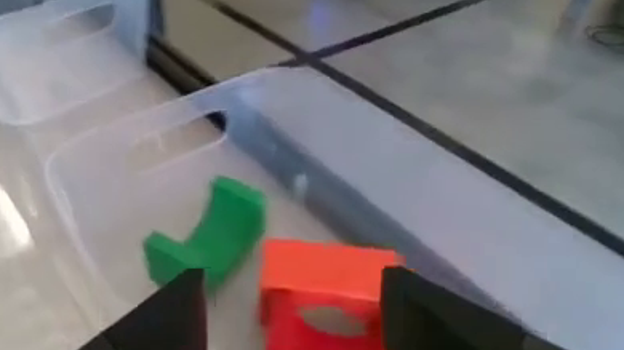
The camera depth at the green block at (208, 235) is 260 millimeters.
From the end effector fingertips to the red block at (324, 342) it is 107 millimeters.
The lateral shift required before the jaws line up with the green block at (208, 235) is 27 millimeters left.
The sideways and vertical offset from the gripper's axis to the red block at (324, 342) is 23 millimeters right and 68 millimeters down.
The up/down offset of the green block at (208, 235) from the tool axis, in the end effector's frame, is 48 millimeters down.
